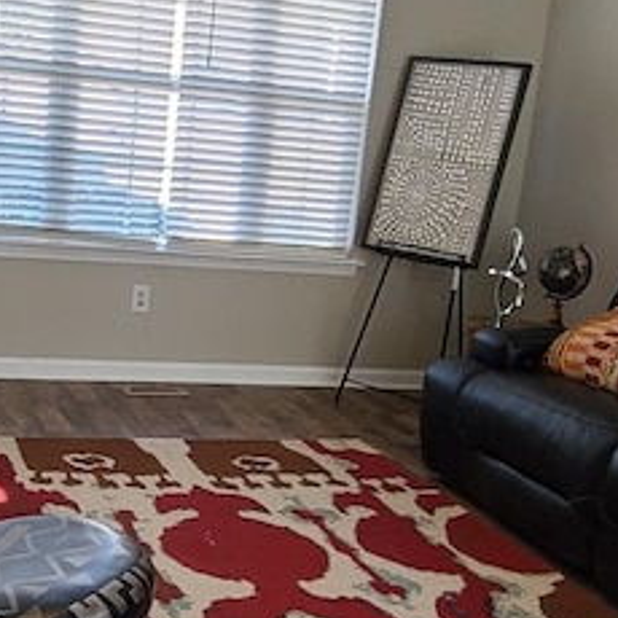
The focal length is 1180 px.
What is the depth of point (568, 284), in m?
4.781
